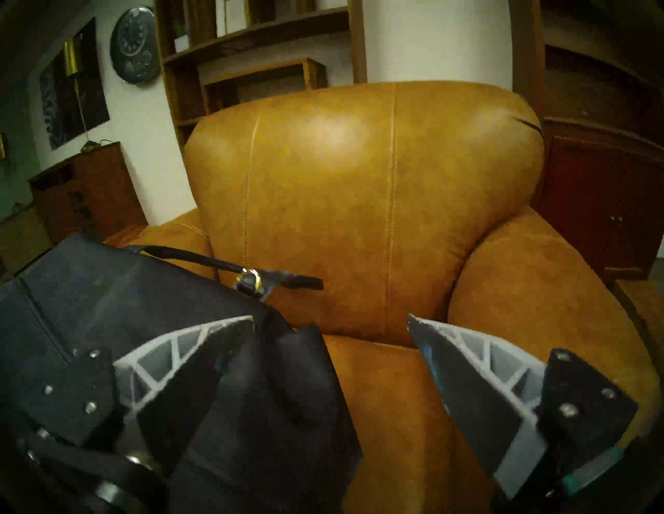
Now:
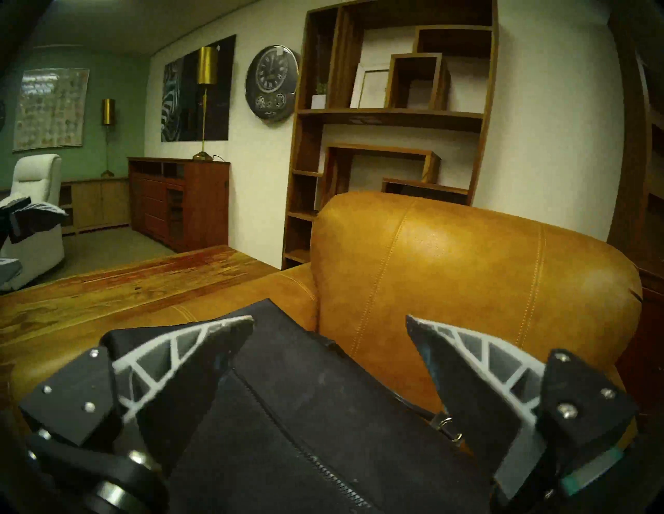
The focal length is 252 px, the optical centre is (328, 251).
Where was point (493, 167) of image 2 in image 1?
[378, 60]
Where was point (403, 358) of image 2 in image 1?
[290, 254]
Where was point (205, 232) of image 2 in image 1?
[119, 220]
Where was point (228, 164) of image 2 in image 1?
[118, 143]
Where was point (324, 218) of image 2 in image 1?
[189, 149]
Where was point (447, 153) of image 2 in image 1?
[328, 57]
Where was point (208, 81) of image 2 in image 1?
[75, 70]
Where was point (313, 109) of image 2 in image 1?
[178, 52]
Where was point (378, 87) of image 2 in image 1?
[238, 9]
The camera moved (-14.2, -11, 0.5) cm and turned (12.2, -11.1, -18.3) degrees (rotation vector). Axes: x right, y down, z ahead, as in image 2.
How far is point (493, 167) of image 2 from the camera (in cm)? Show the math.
Match in image 1: (378, 60)
Lens distortion: too large to triangulate
Estimated depth ≈ 127.5 cm
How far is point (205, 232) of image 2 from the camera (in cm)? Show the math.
Match in image 1: (119, 220)
Lens distortion: too large to triangulate
Estimated depth ≈ 243.6 cm
